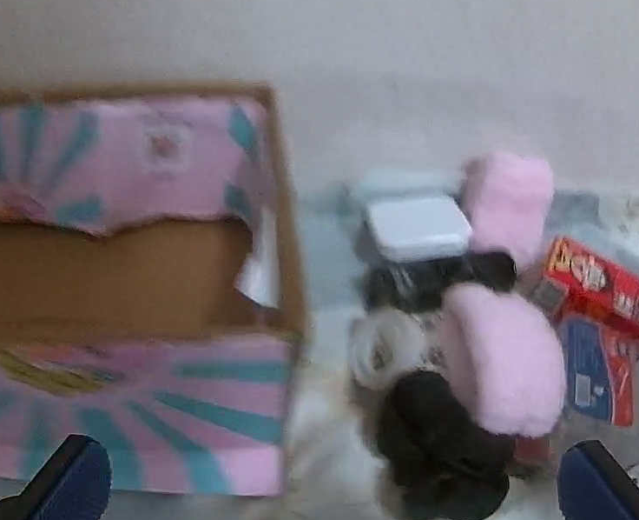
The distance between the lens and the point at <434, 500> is 20 centimeters.
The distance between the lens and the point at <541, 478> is 21 centimeters.
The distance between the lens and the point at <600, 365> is 26 centimeters.
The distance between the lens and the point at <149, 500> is 20 centimeters.
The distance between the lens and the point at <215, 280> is 28 centimeters.
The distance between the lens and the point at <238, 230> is 31 centimeters.
